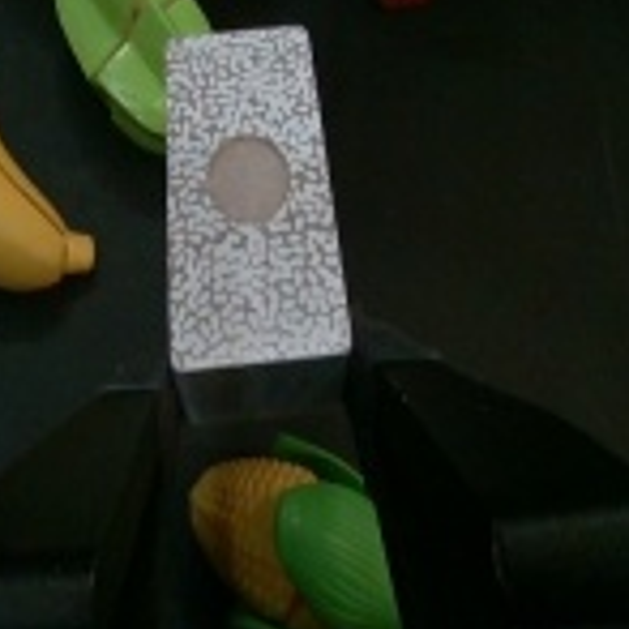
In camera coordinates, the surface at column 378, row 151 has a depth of 12.2 inches.
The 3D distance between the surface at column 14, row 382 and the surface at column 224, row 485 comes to 3.2 inches.
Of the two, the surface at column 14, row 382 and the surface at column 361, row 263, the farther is the surface at column 361, row 263.
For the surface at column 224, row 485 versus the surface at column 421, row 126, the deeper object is the surface at column 421, row 126.
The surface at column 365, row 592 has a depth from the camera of 8.1 inches.
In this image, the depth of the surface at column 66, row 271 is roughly 9.2 inches.
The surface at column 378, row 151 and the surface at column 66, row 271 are 5.8 inches apart.
